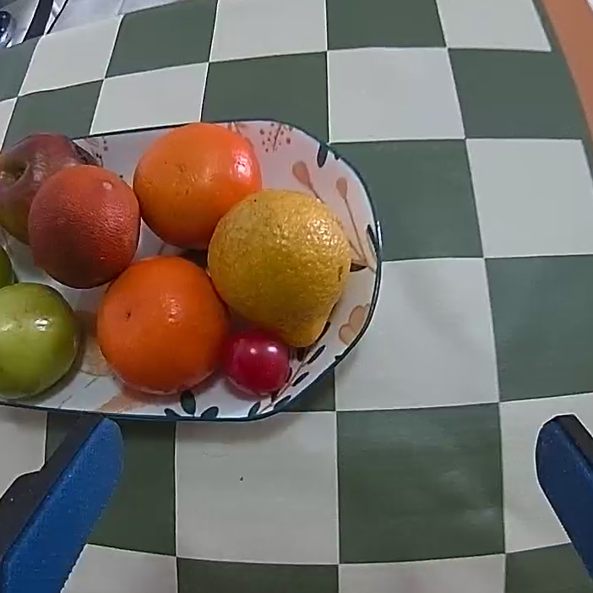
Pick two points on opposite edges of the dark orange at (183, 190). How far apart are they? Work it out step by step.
Actual span: about 6.1 cm
Edges: (150, 227), (236, 133)
Span in pixels = sqrt((236 - 150)^2 + (227 - 133)^2) = 127 px
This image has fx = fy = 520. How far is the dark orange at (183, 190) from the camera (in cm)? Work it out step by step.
Distance = focal length * actual span / span in pixels = 520 * 6.1 / 127 = 25.0 cm
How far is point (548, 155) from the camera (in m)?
0.28
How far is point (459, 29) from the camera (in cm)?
31.9
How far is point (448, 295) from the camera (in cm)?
25.7
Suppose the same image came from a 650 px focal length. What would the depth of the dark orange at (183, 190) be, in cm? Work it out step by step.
Distance = focal length * actual span / span in pixels = 650 * 6.1 / 127 = 31.2 cm
